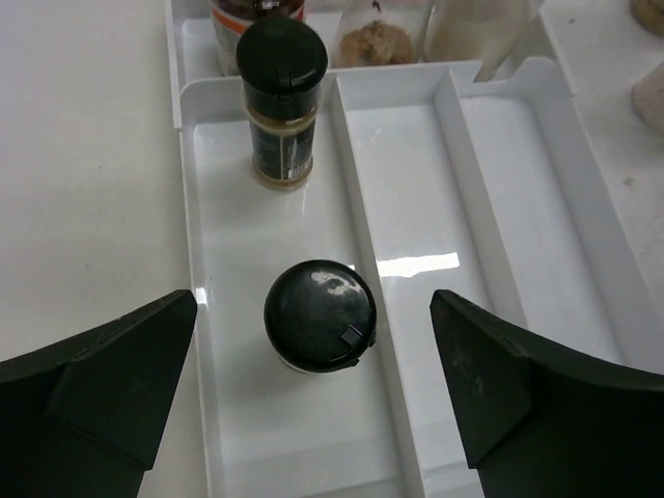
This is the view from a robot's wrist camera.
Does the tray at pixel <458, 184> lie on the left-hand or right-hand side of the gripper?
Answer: Right, judging by the image.
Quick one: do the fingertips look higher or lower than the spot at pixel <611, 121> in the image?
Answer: The fingertips are lower in the image.
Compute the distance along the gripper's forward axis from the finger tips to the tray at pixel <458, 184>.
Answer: Around 13.9 cm to go.
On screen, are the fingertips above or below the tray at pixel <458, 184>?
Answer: In the photo, the fingertips are below the tray at pixel <458, 184>.
